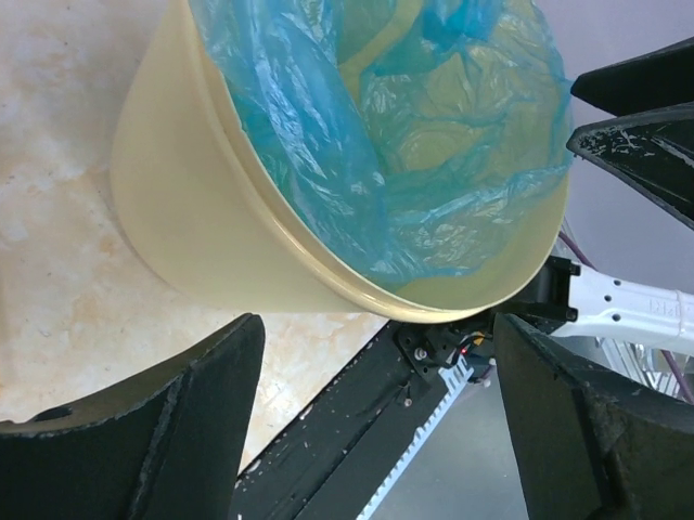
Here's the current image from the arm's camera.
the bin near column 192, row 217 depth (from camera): 22.8 cm
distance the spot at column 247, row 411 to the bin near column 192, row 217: 12.4 cm
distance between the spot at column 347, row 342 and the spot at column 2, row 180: 30.4 cm
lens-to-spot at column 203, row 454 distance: 10.0 cm
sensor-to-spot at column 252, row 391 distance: 13.5 cm
